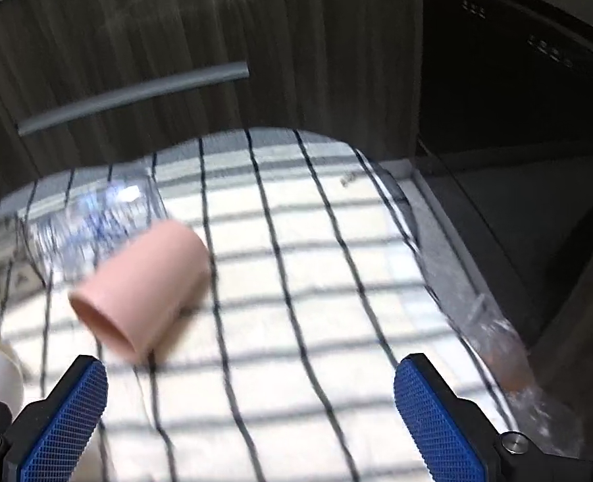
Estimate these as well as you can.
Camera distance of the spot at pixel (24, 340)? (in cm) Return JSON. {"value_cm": 31.1}
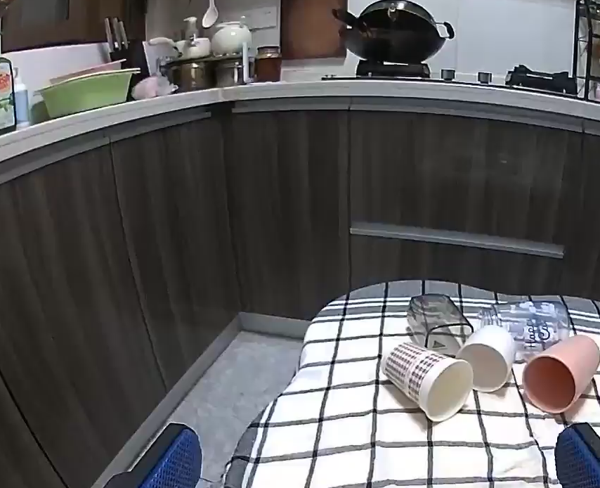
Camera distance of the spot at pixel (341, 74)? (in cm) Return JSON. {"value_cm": 157.9}
